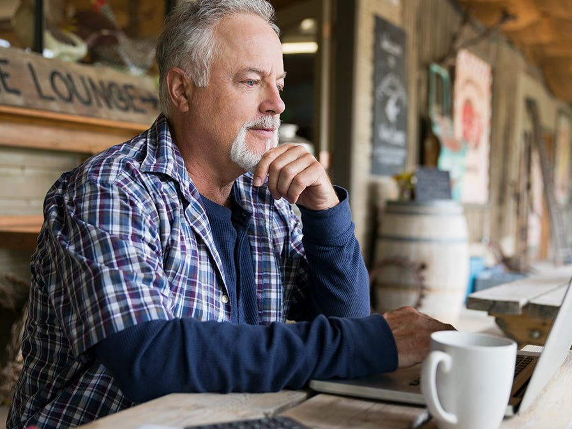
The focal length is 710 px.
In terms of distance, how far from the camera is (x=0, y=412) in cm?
246

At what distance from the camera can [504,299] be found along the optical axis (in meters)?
2.18

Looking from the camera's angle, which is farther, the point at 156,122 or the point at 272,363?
the point at 156,122

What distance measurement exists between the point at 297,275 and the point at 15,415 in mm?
647

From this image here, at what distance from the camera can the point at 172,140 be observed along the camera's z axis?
139cm

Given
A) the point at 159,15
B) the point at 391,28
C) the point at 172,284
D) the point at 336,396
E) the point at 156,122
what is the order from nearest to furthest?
1. the point at 336,396
2. the point at 172,284
3. the point at 156,122
4. the point at 159,15
5. the point at 391,28

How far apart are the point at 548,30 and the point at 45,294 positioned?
733cm

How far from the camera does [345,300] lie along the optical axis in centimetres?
147

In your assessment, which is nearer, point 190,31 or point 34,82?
point 190,31

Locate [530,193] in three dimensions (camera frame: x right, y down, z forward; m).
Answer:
(3.21, -0.27, 9.46)

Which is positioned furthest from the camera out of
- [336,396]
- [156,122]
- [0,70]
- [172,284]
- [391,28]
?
[391,28]

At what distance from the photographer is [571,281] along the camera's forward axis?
2.75 feet

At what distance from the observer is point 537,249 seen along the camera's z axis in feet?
35.0

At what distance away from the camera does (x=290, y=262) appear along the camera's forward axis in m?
1.56

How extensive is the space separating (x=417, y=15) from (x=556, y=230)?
3739mm

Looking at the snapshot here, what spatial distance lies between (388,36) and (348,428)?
4655 millimetres

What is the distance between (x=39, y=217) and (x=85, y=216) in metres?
1.69

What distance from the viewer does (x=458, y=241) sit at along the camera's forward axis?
4.54m

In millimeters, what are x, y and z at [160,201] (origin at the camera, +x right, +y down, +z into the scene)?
(-218, -23, 1216)

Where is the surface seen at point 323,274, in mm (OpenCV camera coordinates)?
(77, 125, 1470)

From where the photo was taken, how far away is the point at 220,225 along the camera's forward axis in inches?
57.7

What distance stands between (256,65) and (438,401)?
0.81 meters

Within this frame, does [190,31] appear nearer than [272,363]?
No
